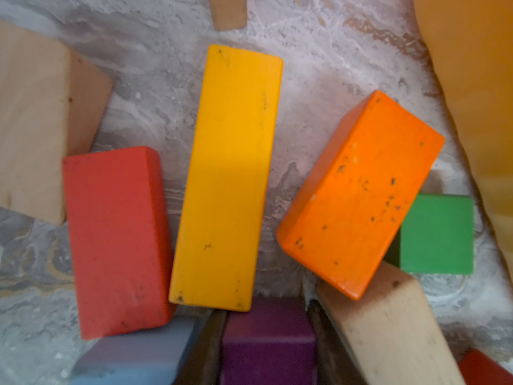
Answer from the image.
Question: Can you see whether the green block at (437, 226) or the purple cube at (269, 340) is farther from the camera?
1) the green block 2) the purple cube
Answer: 1

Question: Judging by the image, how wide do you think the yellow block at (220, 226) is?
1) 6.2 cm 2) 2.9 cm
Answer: 2

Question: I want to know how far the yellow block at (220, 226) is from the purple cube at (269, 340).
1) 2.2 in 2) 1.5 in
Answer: 2

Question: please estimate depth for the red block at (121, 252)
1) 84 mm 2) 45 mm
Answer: 1

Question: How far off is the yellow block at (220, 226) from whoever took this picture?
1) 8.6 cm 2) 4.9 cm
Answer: 1

